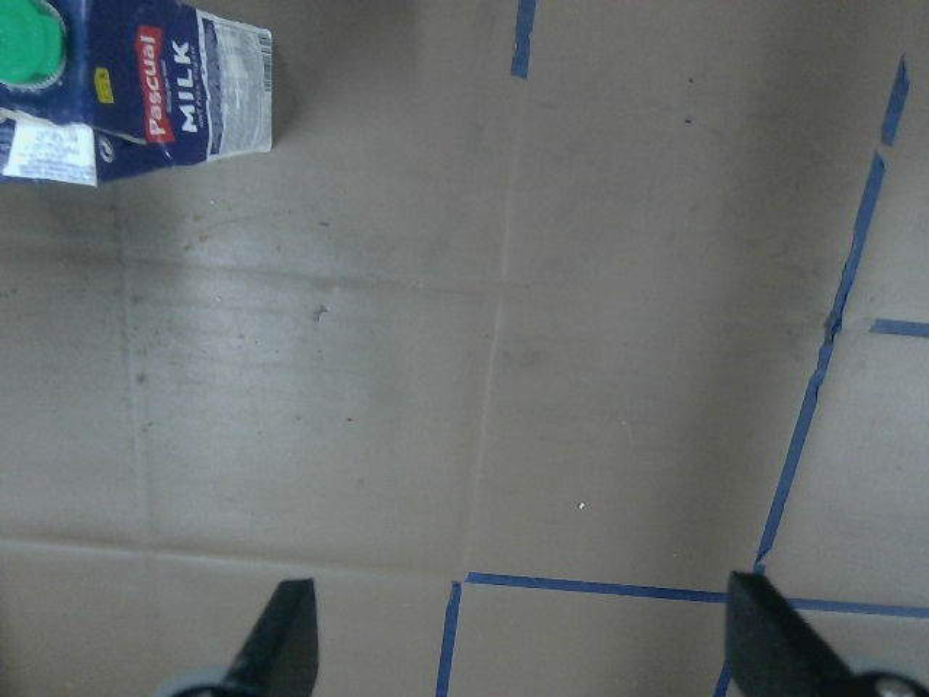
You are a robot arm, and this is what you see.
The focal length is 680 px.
What's the range from the camera to the green cap?
230mm

Is the green cap rightward of where the gripper currently is?
No

